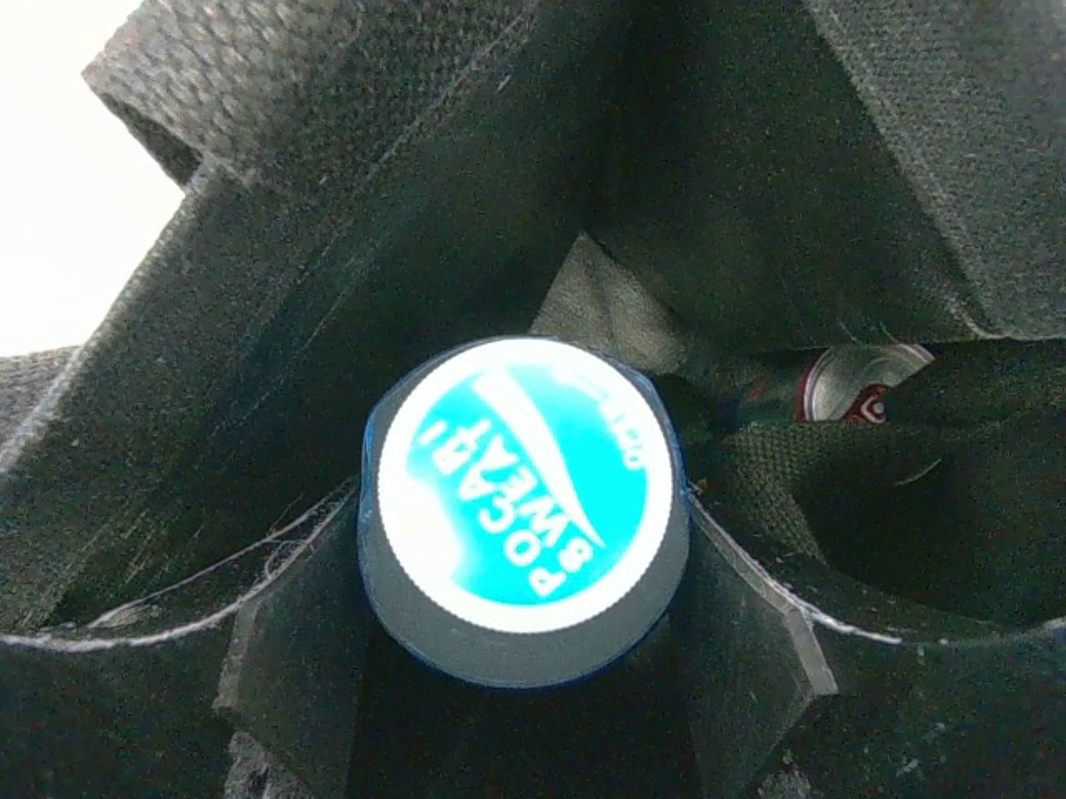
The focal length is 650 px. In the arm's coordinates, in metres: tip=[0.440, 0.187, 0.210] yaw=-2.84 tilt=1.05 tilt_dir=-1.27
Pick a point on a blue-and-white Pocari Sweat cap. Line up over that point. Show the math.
Blue-and-white Pocari Sweat cap: at (520, 483)
Going straight down, the gripper lands at: (521, 491)
Error right in the image ≈ 0.001 m
Error up in the image ≈ -0.001 m
Image right, in the arm's axes = (cos(yaw), sin(yaw)) = (cos(-2.84), sin(-2.84)) = (-0.955, -0.297)
Image up, in the arm's axes = (-sin(yaw), cos(yaw)) = (0.297, -0.955)
Move = error right × image right + error up × image up = 0.001 × (-0.955, -0.297) + (-0.001) × (0.297, -0.955) = (-0.001, 0.001) m
Target = tip + move = (0.440, 0.187) + (-0.001, 0.001) = (0.439, 0.188) m
Length of the move = √((-0.001)² + 0.001²) = 0.001 m
Lined up already (within 0.02 m)? 0.001 < 0.02, so yes
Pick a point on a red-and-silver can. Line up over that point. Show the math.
Red-and-silver can: at (858, 387)
Going straight down, the gripper lands at: (521, 491)
Error right in the image ≈ 0.111 m
Error up in the image ≈ 0.036 m
Image right, in the arm's axes = (cos(yaw), sin(yaw)) = (cos(-2.84), sin(-2.84)) = (-0.955, -0.297)
Image up, in the arm's axes = (-sin(yaw), cos(yaw)) = (0.297, -0.955)
Move = error right × image right + error up × image up = 0.111 × (-0.955, -0.297) + 0.036 × (0.297, -0.955) = (-0.095, -0.067) m
Target = tip + move = (0.440, 0.187) + (-0.095, -0.067) = (0.345, 0.120) m
Length of the move = √((-0.095)² + (-0.067)²) = 0.116 m
Lined up already (within 0.02 m)? 0.116 ≥ 0.02, so no
